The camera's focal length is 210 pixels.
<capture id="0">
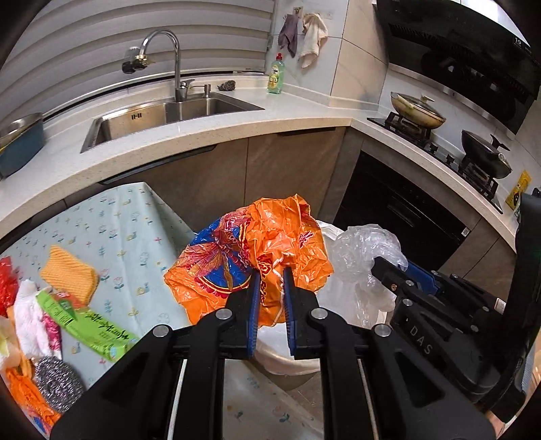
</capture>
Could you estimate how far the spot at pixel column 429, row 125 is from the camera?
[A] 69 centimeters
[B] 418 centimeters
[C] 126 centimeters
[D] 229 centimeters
A
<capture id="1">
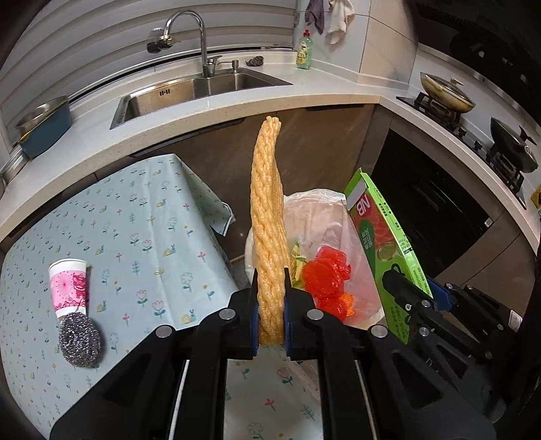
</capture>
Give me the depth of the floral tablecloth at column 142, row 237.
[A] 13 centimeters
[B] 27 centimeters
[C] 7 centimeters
B
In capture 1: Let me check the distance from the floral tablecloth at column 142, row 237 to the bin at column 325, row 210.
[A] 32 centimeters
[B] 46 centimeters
A
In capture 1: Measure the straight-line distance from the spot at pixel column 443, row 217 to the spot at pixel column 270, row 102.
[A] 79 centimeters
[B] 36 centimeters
A
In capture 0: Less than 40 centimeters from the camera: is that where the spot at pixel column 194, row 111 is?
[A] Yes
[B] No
B
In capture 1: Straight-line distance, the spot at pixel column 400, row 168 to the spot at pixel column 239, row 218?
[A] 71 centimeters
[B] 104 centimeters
A
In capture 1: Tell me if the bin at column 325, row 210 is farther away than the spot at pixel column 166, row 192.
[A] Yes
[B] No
A
